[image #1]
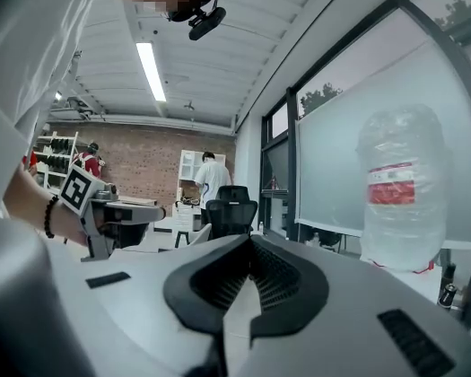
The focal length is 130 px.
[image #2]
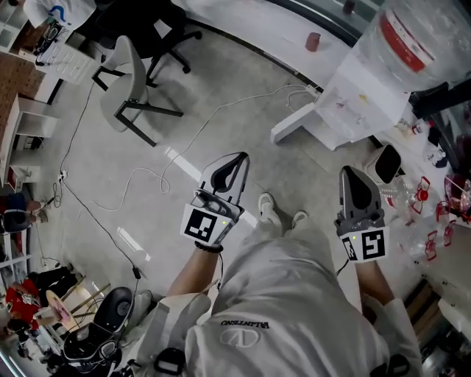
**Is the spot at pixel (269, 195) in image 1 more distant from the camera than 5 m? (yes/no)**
no

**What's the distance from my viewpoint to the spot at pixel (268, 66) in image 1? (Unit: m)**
1.36

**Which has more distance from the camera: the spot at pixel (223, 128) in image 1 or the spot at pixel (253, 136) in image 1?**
spot at pixel (223, 128) in image 1

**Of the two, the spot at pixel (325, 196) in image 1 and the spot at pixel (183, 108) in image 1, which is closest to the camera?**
spot at pixel (325, 196) in image 1

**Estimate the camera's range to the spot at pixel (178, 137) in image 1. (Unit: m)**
3.08

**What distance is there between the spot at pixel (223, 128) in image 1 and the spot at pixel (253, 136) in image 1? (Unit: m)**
0.97

